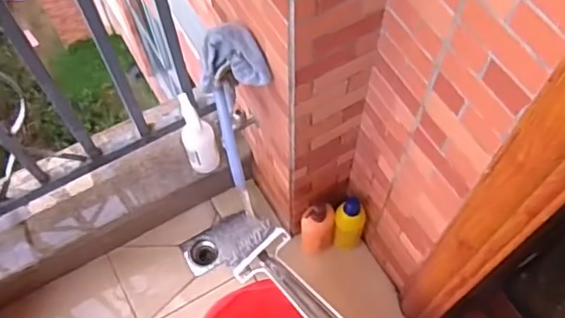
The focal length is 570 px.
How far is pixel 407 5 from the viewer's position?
0.788 m

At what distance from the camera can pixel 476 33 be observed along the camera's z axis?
683 mm

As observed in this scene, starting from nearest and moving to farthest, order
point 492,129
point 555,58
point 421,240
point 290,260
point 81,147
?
point 555,58 → point 492,129 → point 421,240 → point 81,147 → point 290,260

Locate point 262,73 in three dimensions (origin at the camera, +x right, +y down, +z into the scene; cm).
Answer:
(-3.2, -13.9, 93.0)

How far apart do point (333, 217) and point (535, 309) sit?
54.3 centimetres

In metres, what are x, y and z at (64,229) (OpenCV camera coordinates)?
(-0.549, 0.176, 1.435)

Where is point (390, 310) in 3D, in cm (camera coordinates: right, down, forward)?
(28.5, 39.9, 150.2)

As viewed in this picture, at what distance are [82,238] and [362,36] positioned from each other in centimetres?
91.7

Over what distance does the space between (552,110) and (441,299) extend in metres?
0.671

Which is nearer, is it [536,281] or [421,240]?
[421,240]

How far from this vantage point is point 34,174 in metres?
1.279

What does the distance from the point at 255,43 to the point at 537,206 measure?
0.479 meters

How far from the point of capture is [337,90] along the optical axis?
3.223ft

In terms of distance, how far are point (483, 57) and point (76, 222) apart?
3.637ft

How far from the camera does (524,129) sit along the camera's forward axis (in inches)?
25.74

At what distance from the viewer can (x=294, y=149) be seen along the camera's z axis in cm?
107.4

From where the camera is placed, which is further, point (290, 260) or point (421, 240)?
point (290, 260)

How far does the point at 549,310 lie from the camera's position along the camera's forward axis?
1396mm

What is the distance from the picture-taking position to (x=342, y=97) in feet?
3.320

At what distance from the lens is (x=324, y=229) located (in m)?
1.387

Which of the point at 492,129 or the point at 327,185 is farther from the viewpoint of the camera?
the point at 327,185

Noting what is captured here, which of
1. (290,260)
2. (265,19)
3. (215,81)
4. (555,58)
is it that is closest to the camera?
(555,58)

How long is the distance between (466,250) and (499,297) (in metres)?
0.533
